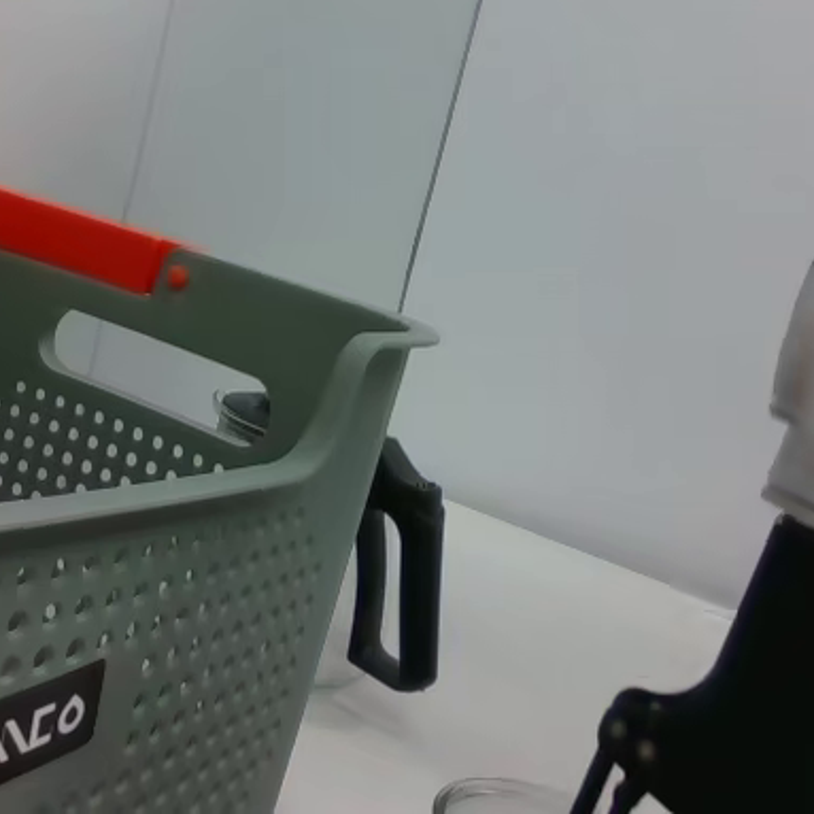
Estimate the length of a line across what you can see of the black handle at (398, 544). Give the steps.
Real size ≈ 10.2 cm
Edge pixels: (391, 687), (404, 453)
Apparent size = sqrt((404 - 391)^2 + (687 - 453)^2) = 234 px
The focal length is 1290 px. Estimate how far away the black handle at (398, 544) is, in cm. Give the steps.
Depth = focal length * real size / apparent size = 1290 * 10.2 / 234 = 56.2 cm
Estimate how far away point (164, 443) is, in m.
0.489
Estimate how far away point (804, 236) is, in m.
0.882
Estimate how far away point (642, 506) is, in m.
0.938
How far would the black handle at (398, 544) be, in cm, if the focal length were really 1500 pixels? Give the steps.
Depth = focal length * real size / apparent size = 1500 * 10.2 / 234 = 65.4 cm
